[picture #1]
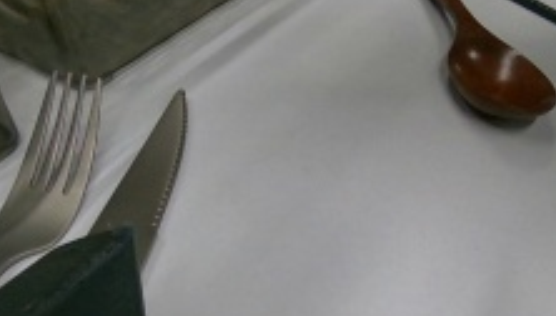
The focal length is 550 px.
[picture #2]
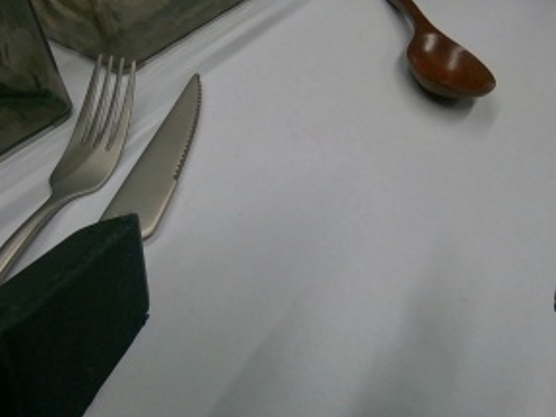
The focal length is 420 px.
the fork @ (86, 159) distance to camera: 184 mm
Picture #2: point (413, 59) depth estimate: 220 mm
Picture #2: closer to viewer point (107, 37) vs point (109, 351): point (109, 351)
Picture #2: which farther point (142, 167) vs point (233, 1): point (233, 1)
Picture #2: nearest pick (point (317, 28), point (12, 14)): point (12, 14)
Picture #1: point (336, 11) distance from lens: 286 mm
